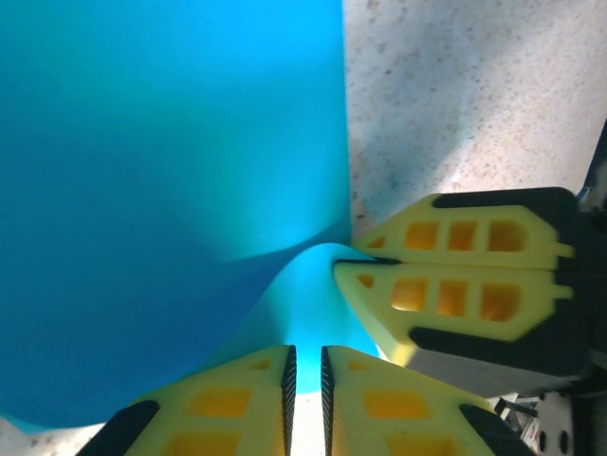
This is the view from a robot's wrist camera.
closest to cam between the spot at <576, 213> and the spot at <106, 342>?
spot at <106, 342>
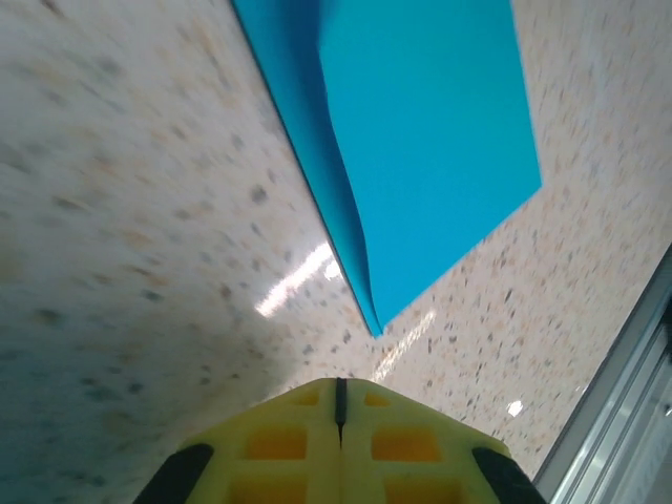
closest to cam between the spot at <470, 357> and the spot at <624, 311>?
spot at <470, 357>
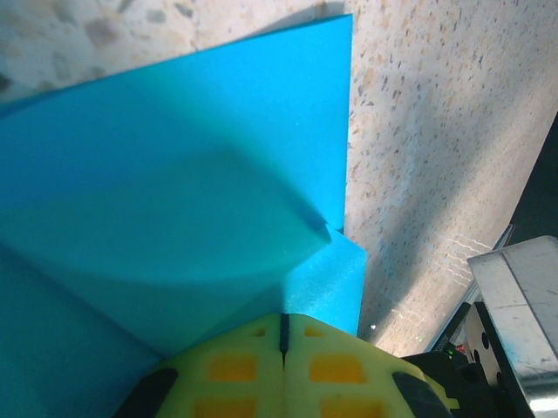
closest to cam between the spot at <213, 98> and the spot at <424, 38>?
spot at <213, 98>
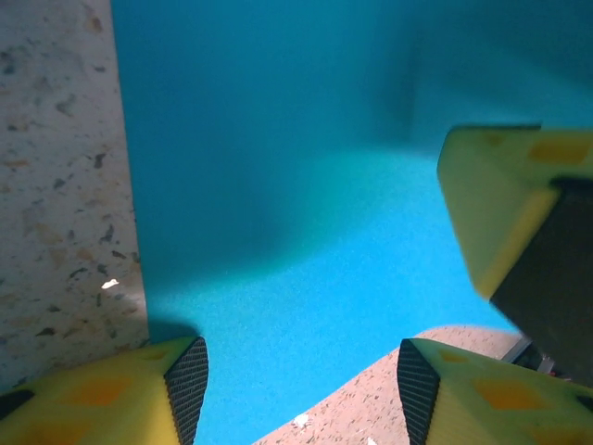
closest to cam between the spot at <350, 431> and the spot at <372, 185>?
spot at <372, 185>
